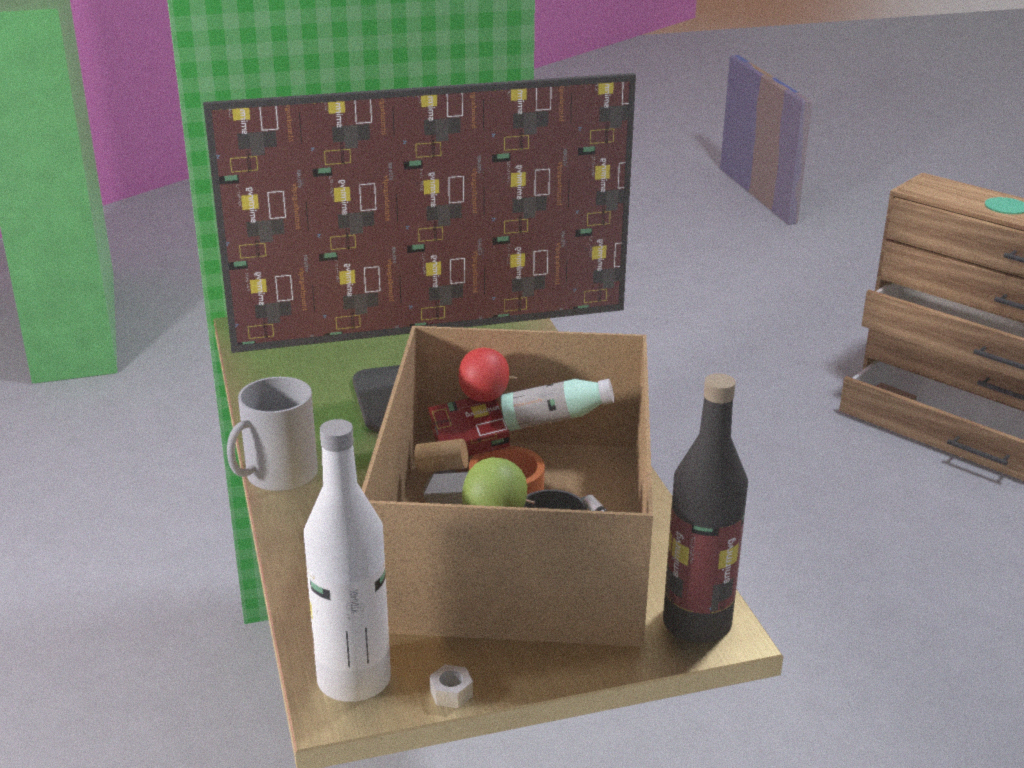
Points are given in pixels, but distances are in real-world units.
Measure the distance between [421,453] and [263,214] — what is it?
378mm

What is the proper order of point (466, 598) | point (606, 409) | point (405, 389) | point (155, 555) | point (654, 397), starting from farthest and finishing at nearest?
point (654, 397)
point (155, 555)
point (606, 409)
point (405, 389)
point (466, 598)

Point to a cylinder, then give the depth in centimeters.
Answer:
[441, 456], 156.2 centimeters

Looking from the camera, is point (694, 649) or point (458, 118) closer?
point (694, 649)

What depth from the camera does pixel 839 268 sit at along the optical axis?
3756 millimetres

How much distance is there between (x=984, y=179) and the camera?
14.433 ft

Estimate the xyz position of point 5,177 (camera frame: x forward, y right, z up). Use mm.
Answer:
(2890, -1125, 459)

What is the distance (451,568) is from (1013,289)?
72.10 inches

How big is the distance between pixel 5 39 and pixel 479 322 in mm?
1533

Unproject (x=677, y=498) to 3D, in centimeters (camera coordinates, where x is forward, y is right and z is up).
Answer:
(133.4, 17.0, -11.7)

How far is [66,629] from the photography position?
2.356 metres

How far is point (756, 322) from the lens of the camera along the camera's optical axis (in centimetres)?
345.1

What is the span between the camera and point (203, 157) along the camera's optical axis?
6.371ft

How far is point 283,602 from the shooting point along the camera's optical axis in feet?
4.766

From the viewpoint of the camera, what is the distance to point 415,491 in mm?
1641

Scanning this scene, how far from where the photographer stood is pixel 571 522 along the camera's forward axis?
4.327 feet

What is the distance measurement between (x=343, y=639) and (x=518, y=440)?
52.7 centimetres

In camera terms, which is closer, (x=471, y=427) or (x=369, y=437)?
(x=471, y=427)
